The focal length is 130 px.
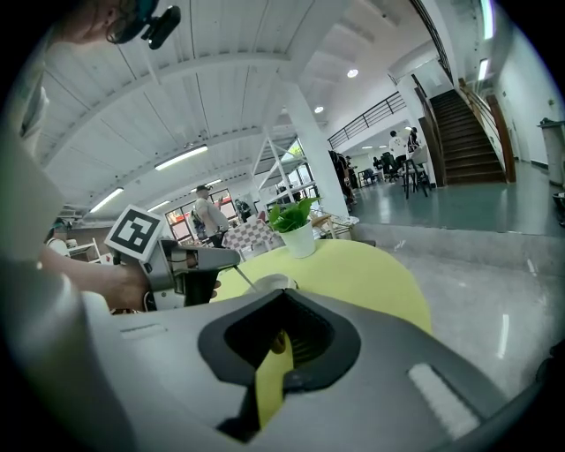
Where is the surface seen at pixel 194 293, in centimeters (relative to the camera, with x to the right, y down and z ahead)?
(-13.3, 10.4, 16.5)

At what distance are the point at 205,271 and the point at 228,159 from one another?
15.070ft

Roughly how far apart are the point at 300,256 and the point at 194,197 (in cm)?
547.8

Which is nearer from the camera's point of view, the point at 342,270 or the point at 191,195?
the point at 342,270

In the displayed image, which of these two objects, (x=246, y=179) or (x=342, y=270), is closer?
(x=342, y=270)

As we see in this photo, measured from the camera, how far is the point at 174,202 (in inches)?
168.57

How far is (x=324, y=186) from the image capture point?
1.72m

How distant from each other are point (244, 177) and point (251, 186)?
1.374 ft

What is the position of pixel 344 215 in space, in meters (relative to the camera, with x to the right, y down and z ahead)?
(0.850, -0.120, 1.761)

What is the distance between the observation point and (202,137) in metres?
2.25

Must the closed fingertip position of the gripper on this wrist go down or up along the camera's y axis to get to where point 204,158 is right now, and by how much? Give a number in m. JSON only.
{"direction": "up", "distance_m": 1.883}

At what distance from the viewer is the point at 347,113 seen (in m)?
4.57

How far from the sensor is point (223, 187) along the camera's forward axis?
446.5 centimetres

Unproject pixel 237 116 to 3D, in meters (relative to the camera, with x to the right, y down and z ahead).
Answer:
(-0.906, -2.103, 2.085)

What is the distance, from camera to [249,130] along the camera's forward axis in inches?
104.53

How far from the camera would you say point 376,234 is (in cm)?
149.8

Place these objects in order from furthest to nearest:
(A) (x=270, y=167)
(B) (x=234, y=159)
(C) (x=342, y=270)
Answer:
(B) (x=234, y=159)
(A) (x=270, y=167)
(C) (x=342, y=270)

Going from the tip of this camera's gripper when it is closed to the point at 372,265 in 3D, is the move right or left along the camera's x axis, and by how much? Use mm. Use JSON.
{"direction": "right", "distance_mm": 192}

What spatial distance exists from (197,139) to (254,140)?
1.54 meters

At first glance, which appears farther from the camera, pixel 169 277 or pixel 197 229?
pixel 197 229

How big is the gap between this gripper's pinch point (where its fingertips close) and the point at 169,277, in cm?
11.7

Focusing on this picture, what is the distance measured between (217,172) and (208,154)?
1062 mm

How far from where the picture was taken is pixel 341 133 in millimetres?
5469

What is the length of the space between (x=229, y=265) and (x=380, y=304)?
0.23 m

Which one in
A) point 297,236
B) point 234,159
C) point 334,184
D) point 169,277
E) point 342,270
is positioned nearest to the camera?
point 169,277

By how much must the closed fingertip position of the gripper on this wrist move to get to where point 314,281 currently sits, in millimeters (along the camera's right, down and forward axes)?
(76, 74, 173)

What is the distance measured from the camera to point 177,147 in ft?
7.07
